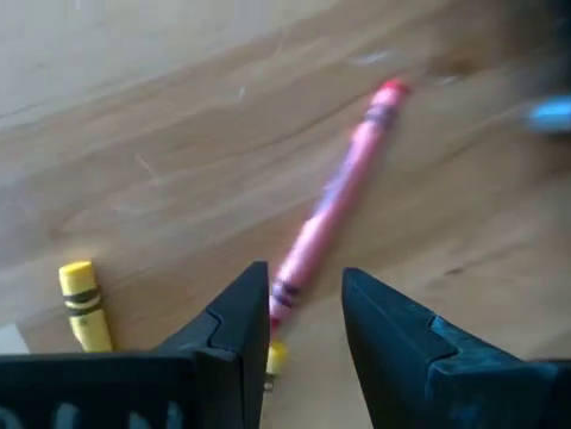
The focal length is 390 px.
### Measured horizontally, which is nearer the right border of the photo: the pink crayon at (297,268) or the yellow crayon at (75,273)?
the pink crayon

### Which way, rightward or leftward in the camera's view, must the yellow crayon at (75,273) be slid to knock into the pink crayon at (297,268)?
rightward

